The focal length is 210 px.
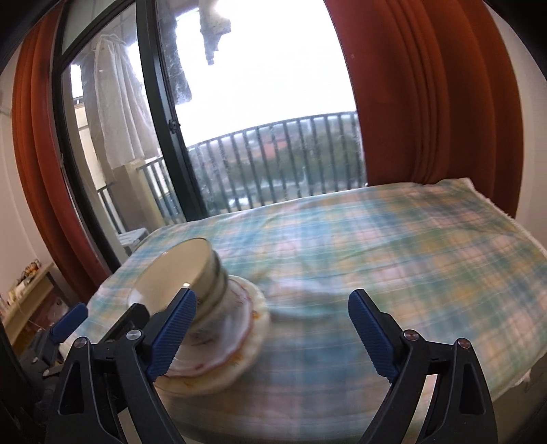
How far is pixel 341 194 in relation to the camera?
0.606m

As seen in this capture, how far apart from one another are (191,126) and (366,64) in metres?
0.663

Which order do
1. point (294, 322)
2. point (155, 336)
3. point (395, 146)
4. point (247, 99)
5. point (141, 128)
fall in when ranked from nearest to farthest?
1. point (155, 336)
2. point (294, 322)
3. point (395, 146)
4. point (247, 99)
5. point (141, 128)

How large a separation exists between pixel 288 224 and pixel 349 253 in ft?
0.639

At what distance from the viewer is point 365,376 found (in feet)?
0.581

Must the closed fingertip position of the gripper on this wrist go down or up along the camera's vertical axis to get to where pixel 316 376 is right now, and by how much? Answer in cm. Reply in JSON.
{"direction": "down", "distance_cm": 12.4}

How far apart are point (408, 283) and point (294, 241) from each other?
25.1 centimetres

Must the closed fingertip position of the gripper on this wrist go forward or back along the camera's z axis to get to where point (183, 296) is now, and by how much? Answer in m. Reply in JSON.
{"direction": "back", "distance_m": 0.032}

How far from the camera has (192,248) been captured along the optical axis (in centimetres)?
24.2

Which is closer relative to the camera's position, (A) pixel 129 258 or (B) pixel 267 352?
(B) pixel 267 352

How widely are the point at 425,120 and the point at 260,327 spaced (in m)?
0.628

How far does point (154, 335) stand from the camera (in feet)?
0.224

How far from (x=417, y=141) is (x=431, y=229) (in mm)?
282

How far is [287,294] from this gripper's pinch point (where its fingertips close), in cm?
20.3

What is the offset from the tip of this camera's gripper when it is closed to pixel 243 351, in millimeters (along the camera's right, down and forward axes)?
(-32, 89, 71)

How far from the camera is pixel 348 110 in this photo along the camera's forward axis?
24.33 inches

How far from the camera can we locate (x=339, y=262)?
36.0 centimetres

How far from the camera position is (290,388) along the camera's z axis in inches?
7.43

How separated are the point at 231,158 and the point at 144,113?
1069mm

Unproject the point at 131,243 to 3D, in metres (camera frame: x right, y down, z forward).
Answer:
(-1.154, 0.073, 1.449)

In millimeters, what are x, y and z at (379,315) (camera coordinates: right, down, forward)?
(49, 37, 82)

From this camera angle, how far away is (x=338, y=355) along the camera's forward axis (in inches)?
8.35

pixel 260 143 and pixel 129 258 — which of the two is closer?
pixel 129 258

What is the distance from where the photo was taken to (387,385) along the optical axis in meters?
0.158

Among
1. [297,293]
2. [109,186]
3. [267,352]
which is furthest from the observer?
[109,186]

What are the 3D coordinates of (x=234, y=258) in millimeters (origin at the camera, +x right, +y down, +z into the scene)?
(-82, 51, 447)

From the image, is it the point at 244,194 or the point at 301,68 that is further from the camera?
the point at 244,194
